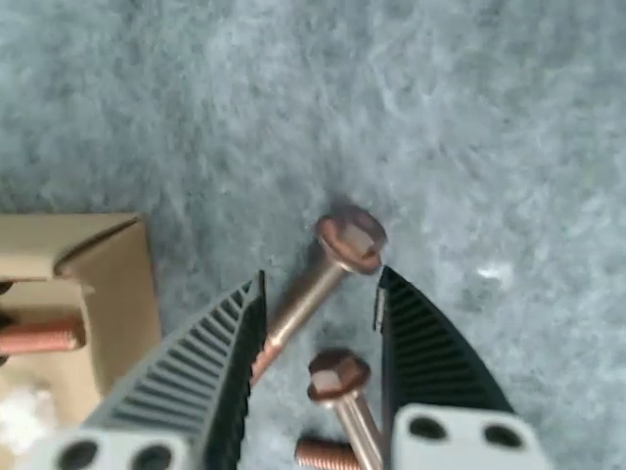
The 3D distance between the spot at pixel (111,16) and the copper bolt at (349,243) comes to 3.4 in.
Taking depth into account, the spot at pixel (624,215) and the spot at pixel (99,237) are 5.4 in apart.
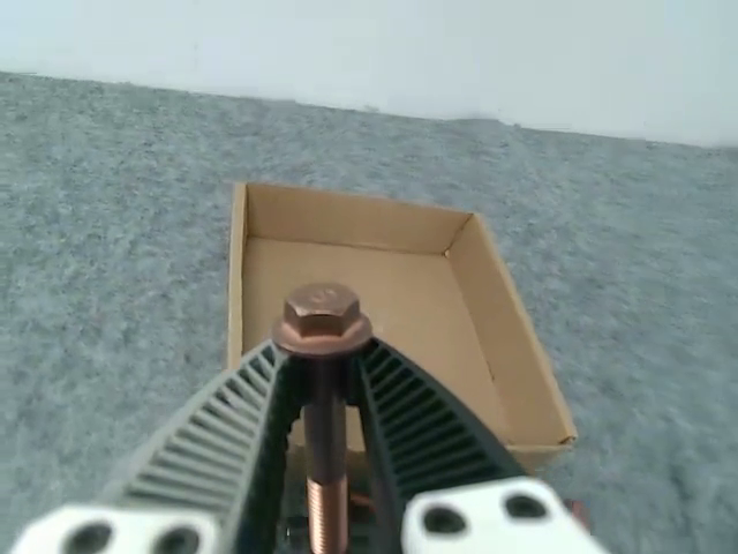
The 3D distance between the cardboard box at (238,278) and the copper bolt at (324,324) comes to 5.8 in.
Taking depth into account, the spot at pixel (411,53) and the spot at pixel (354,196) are 6.6 in apart.
